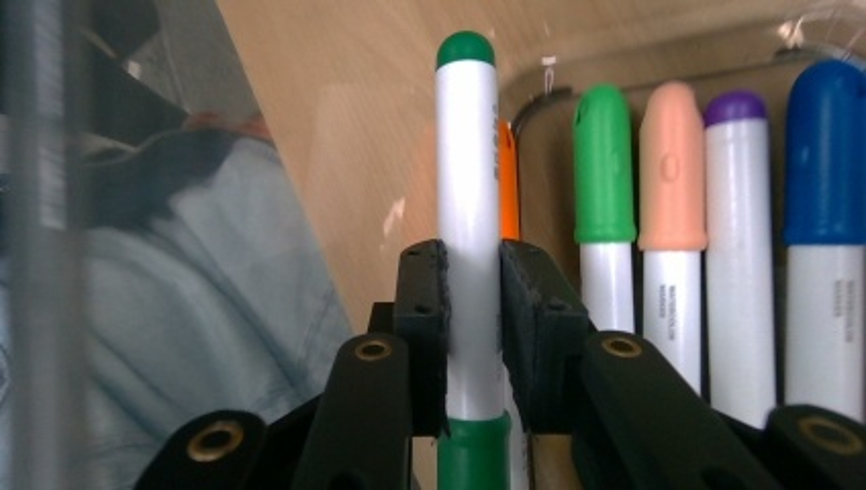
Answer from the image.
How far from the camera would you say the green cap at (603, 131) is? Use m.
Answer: 0.129 m.
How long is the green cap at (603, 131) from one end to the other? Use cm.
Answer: 4.7 cm.
